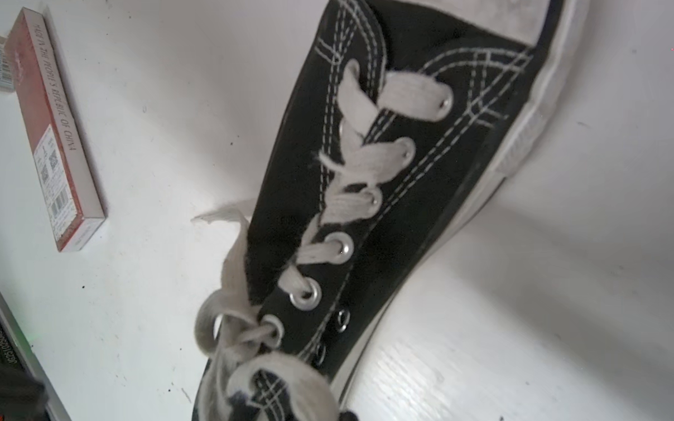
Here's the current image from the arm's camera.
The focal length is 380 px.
Of point column 305, row 72 and the red box at column 56, row 128, the one sitting further away is the red box at column 56, row 128.
Of point column 566, row 214 and point column 57, row 344, the one sitting further away is point column 57, row 344.
Of point column 114, row 197 and point column 657, row 22, the one sitting further away is point column 114, row 197.
Of point column 630, row 5 and point column 170, row 143, the one sitting further away is point column 170, row 143.
